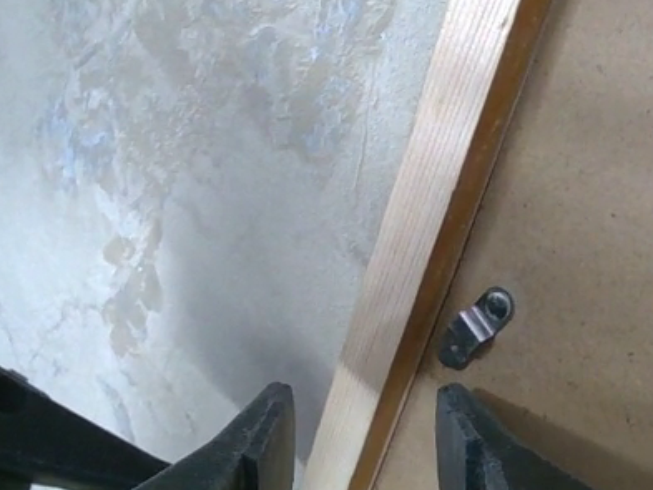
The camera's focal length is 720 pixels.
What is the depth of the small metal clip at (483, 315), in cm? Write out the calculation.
Actual size: about 2.0 cm
Edge pixels: (442, 361), (507, 291)
Size in the image = sqrt((507 - 442)^2 + (361 - 291)^2) = 96 px
Distance from the camera = focal length * actual size / size in the image = 720 * 2.0 / 96 = 15.0 cm
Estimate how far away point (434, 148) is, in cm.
13.6
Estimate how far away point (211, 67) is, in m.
0.21
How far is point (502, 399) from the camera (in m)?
0.15
